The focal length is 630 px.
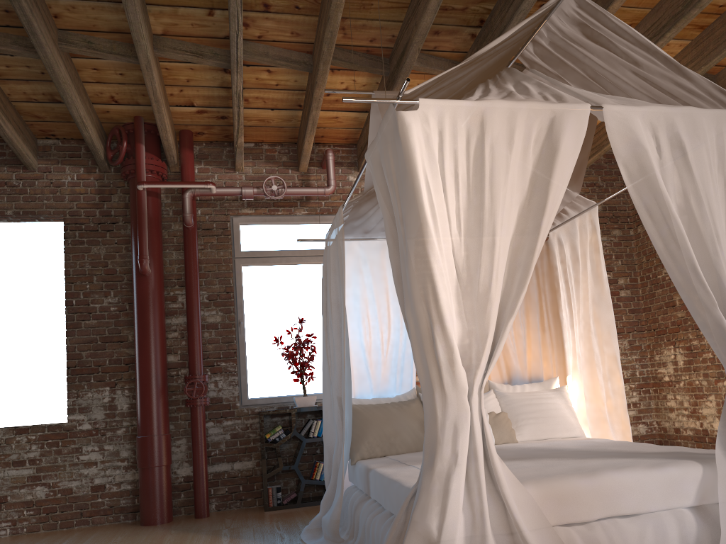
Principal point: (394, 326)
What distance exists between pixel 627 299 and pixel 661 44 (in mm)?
2885

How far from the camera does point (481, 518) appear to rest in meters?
2.36

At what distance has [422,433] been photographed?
14.2 ft

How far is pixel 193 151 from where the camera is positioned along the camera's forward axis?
5.61 metres

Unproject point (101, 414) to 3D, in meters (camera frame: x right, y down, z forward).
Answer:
(-2.51, 0.76, 5.35)

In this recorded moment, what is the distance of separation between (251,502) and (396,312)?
2.26 m

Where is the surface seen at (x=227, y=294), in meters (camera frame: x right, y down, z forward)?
(-1.53, -0.29, 5.72)

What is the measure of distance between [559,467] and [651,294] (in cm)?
419

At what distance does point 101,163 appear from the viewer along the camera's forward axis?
5.44 meters

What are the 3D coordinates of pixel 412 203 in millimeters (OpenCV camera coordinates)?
(70, -488, 2491)

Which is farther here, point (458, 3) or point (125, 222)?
point (125, 222)

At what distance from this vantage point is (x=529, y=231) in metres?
2.62

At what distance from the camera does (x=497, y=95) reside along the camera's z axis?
296cm

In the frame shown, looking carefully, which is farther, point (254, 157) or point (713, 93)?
point (254, 157)

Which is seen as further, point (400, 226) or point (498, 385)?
point (498, 385)

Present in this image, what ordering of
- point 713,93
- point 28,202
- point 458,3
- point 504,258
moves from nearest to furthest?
point 504,258 < point 713,93 < point 458,3 < point 28,202

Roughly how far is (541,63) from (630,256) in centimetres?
387

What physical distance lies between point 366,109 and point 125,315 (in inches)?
109

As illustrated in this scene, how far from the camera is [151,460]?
510cm

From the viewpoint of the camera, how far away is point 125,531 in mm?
4904

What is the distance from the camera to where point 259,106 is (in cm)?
529

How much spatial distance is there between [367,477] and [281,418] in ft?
7.02

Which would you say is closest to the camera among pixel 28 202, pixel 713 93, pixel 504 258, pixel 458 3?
pixel 504 258
